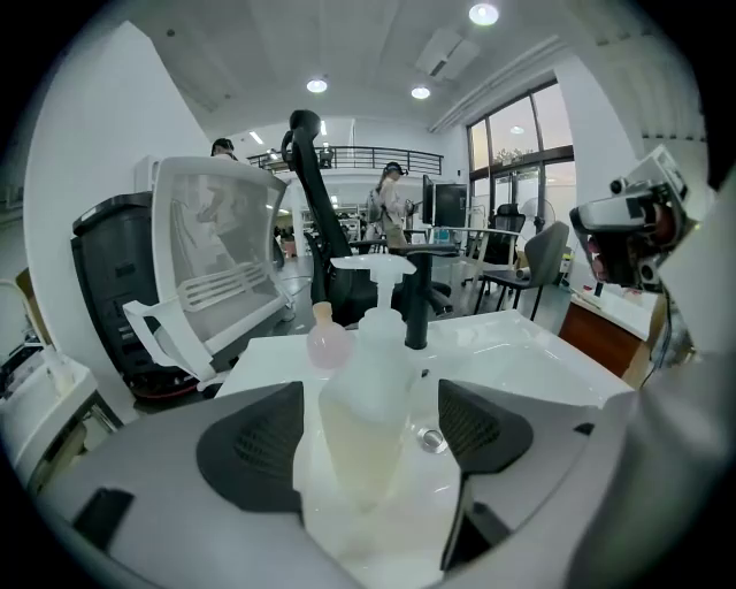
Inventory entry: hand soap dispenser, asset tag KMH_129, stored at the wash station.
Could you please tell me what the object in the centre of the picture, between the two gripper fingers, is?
A pump bottle
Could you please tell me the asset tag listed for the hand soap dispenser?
The asset tag listed is KMH_129.
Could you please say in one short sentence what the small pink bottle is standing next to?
The small pink bottle is next to a larger pump bottle.
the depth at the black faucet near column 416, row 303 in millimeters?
300 mm.
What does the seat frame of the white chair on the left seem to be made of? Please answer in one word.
Plastic
